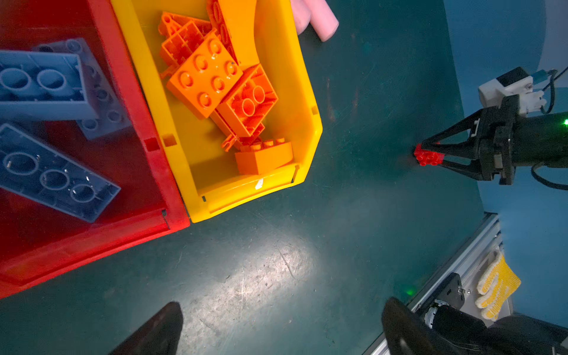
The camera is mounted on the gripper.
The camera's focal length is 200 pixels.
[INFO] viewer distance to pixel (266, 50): 17.5 cm
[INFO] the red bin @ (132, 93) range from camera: 11.0 cm
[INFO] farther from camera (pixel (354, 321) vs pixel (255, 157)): pixel (354, 321)
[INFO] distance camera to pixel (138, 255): 17.9 cm
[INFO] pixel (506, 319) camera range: 29.4 cm
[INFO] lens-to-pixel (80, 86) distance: 13.1 cm
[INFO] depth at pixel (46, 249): 12.3 cm
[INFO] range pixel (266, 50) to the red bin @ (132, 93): 11.5 cm
